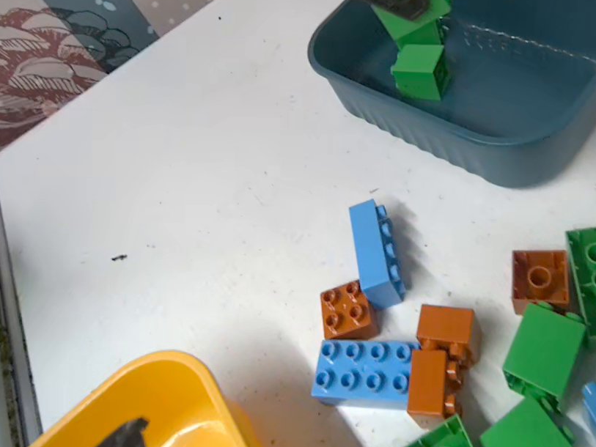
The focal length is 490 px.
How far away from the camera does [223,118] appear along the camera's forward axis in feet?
1.74

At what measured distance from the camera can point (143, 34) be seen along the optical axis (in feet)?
2.46

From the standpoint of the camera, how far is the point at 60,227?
544 millimetres

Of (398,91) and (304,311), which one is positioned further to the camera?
(398,91)

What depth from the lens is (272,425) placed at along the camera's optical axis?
1.096 ft

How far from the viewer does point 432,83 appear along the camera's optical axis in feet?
1.30

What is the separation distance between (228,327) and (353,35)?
10.33 inches

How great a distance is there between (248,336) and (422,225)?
0.14 metres

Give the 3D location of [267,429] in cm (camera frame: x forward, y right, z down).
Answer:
(33.4, -1.5, 11.8)

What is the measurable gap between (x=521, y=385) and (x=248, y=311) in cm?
20.0

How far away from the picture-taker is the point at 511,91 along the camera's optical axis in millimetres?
379

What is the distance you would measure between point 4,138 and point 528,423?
737mm

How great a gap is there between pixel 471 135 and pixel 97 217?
37.8 centimetres

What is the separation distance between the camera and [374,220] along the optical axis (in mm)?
340

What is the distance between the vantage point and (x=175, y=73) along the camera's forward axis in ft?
2.04

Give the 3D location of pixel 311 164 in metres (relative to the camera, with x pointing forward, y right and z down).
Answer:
(0.438, 0.014, -0.050)

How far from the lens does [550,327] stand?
251 mm

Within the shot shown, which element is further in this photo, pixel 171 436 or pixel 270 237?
pixel 270 237

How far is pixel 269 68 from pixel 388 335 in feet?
1.07

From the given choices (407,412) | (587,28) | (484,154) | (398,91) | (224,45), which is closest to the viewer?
(407,412)

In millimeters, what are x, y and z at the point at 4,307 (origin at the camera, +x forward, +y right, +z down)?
(523, -258, 67)

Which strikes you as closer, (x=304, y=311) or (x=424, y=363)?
(x=424, y=363)

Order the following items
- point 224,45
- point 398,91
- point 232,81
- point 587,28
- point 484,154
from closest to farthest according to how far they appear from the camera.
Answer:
point 484,154, point 587,28, point 398,91, point 232,81, point 224,45
